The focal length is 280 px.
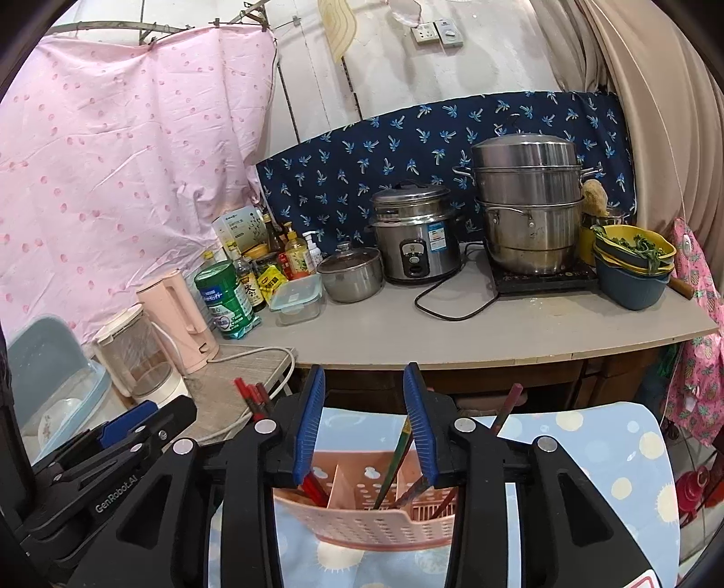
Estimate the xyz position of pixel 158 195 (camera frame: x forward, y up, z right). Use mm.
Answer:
(620, 323, -612)

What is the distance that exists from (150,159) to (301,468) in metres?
0.933

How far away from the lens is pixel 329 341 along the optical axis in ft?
2.115

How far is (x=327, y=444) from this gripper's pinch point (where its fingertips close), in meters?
0.360

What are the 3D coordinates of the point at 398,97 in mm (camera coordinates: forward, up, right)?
(842, 776, 130)

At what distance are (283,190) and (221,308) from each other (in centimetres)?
60.3

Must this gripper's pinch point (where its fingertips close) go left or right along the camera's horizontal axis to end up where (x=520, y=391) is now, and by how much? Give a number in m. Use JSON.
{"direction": "right", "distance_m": 0.121}

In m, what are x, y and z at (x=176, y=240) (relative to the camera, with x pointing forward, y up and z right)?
(0.698, 0.193, -0.571)

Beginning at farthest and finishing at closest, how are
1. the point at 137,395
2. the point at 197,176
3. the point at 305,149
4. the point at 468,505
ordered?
the point at 305,149
the point at 197,176
the point at 137,395
the point at 468,505

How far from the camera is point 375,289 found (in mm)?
799

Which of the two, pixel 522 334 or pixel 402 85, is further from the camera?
pixel 402 85

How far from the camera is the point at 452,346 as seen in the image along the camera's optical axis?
20.57 inches

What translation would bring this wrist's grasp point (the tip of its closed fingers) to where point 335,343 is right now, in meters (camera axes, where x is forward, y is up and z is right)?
(0.501, -0.054, -0.066)

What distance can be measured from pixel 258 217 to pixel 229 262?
43.0 cm

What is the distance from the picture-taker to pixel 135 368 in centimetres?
49.4

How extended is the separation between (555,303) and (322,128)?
3.413 feet

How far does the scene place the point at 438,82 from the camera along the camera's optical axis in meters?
0.770

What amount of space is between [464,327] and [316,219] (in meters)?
0.795

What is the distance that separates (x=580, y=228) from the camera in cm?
52.3

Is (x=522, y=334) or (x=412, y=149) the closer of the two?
(x=522, y=334)

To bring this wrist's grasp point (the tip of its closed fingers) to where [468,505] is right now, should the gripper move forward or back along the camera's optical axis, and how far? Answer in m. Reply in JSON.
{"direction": "back", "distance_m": 0.080}

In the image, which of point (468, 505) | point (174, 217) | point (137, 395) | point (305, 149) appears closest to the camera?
point (468, 505)

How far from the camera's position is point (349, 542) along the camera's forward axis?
24.7cm

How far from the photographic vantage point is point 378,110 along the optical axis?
88.8 centimetres

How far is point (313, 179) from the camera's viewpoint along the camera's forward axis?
3.305 feet

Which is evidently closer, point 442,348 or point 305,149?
point 442,348

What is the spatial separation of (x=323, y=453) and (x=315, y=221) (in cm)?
101.6
